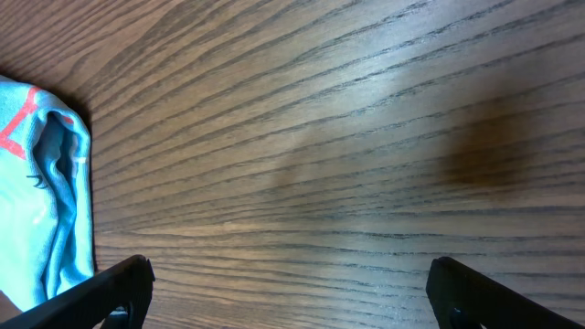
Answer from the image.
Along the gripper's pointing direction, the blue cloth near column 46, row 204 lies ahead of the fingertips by 101 millimetres.
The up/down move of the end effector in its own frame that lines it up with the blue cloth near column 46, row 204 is 40 millimetres down.
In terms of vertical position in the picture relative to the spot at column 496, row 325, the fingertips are further up.
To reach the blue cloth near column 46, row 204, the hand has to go left.
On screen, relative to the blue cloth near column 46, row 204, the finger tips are lower.
